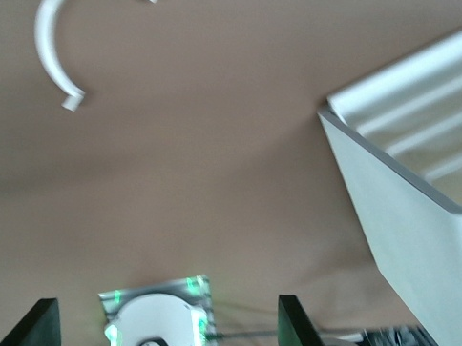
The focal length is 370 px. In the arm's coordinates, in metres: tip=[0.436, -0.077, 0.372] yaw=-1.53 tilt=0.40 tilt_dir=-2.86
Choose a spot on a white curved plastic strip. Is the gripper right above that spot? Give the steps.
White curved plastic strip: pixel (50, 7)
Going straight down, the gripper lands at: (156, 83)
Error right in the picture ≈ -0.119 m
Error up in the picture ≈ 0.101 m
Picture right, in the arm's axes = (cos(yaw), sin(yaw)) = (cos(-1.53), sin(-1.53)) = (0.041, -0.999)
Picture up, in the arm's axes = (-sin(yaw), cos(yaw)) = (0.999, 0.041)
Move = error right × picture right + error up × picture up = -0.119 × (0.041, -0.999) + 0.101 × (0.999, 0.041) = (0.096, 0.123) m
New position = tip + move = (0.436, -0.077) + (0.096, 0.123) = (0.532, 0.046) m
Distance to move = √(0.096² + 0.123²) = 0.156 m
Lined up (within 0.02 m)? 0.156 ≥ 0.02, so no
